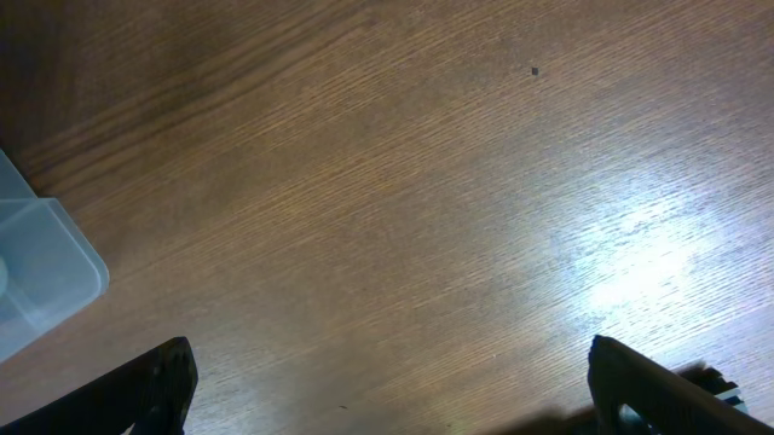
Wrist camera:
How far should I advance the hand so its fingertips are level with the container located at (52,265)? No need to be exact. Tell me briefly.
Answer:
Roughly 17 cm.
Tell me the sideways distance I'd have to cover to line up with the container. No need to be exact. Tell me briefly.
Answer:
Close to 24 cm left.
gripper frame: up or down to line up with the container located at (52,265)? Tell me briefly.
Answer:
You'd move down.
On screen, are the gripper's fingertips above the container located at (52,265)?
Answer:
No.
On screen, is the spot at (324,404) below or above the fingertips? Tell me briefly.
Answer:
In the image, the spot at (324,404) is below the fingertips.
